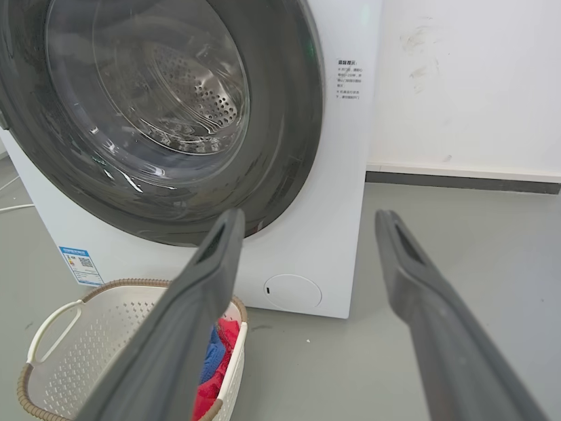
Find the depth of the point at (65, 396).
0.543 metres
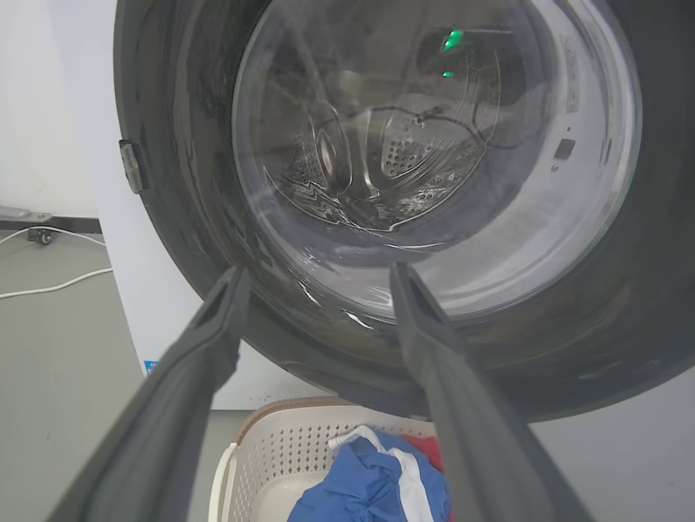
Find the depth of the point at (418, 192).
0.437 metres
